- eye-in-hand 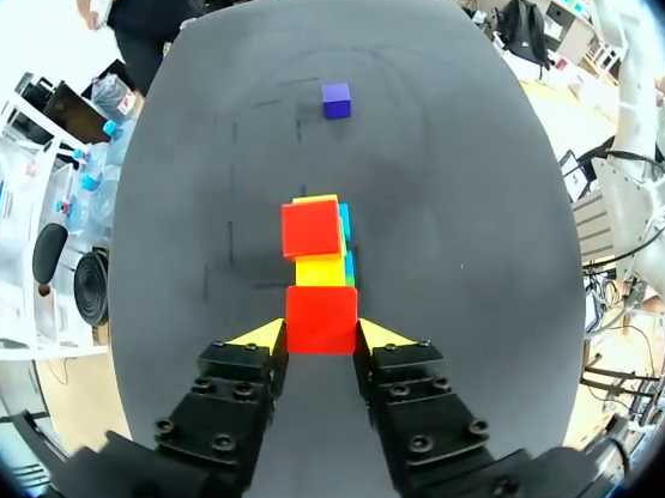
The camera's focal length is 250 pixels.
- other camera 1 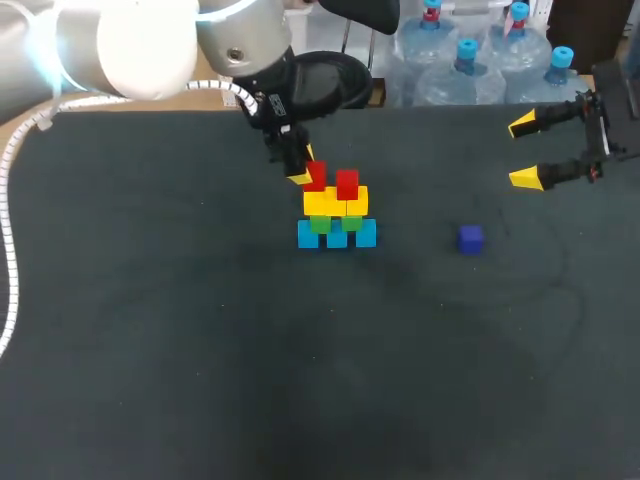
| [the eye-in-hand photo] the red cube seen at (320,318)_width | 31 mm. |
